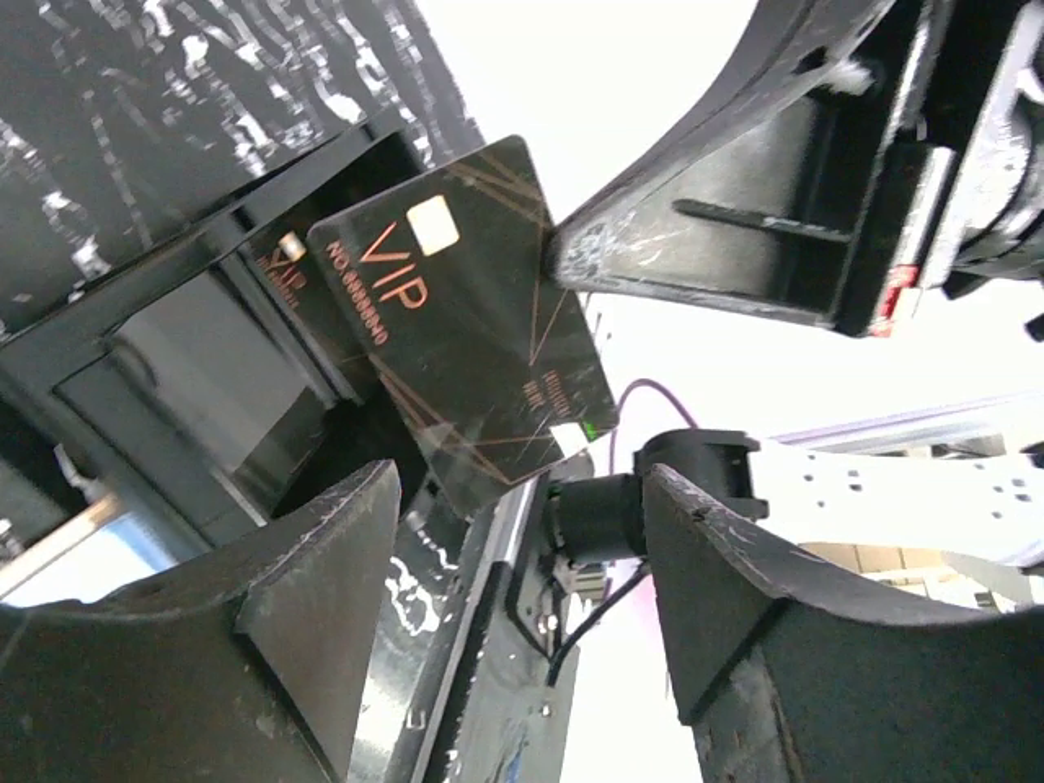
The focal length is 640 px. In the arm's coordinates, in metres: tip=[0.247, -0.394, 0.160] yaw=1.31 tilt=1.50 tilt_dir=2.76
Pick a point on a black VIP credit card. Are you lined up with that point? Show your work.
Black VIP credit card: at (480, 349)
Where the gripper would land if lowered straight down: (145, 565)
Gap right in the image ≈ -0.012 m (measured parallel to the ground, though from here the point appears right of the landing spot)
Gap up in the image ≈ 0.032 m
Image right, in the arm's axes = (cos(yaw), sin(yaw)) = (cos(1.31), sin(1.31)) = (0.258, 0.966)
Image up, in the arm's axes = (-sin(yaw), cos(yaw)) = (-0.966, 0.258)
Move = gap right × image right + gap up × image up = -0.012 × (0.258, 0.966) + 0.032 × (-0.966, 0.258) = (-0.034, -0.003) m
Goal = tip + move = (0.247, -0.394) + (-0.034, -0.003) = (0.213, -0.397) m
Length of the move = √((-0.034)² + (-0.003)²) = 0.034 m
Lined up (within 0.02 m)? 0.034 ≥ 0.02, so no
